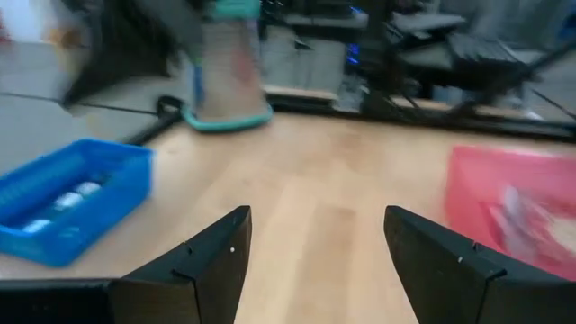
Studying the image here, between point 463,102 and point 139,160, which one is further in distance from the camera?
point 463,102

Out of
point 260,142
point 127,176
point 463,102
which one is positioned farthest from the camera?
point 463,102

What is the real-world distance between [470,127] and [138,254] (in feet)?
1.907

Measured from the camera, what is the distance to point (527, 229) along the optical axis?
0.258m

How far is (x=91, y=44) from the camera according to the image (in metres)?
0.197

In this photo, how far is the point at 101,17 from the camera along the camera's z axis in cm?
18.9

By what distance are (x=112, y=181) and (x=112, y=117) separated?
2899 mm

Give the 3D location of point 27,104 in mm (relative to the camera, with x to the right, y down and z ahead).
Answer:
(-2662, -610, 2922)

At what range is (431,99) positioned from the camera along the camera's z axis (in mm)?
829

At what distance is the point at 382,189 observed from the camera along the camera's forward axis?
1.272 ft

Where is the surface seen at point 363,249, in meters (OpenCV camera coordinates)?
(0.074, 0.086, 0.295)

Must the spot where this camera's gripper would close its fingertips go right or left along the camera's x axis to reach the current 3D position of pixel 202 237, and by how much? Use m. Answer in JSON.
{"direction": "left", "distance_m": 0.034}

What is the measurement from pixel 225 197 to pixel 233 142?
15.4 cm

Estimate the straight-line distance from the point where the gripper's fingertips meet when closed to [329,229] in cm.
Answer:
22.0

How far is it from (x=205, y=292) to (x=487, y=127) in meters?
0.625

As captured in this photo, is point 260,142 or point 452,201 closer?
point 452,201

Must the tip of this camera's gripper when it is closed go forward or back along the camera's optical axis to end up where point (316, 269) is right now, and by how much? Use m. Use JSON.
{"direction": "forward", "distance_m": 0.164}

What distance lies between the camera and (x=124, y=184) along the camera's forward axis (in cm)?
31.0

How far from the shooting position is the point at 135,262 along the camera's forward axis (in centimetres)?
27.6

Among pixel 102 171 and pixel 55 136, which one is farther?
pixel 55 136

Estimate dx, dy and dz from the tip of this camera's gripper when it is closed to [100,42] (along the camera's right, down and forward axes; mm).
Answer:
(-139, -102, 86)

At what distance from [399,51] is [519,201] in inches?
13.90

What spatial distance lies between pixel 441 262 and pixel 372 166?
1.244ft

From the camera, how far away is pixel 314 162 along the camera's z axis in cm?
44.6

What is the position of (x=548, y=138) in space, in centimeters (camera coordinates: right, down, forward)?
(47.3, -4.9, 52.8)

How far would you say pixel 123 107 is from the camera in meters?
2.969

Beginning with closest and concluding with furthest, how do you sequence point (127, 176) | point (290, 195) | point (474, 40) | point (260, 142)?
1. point (127, 176)
2. point (290, 195)
3. point (260, 142)
4. point (474, 40)
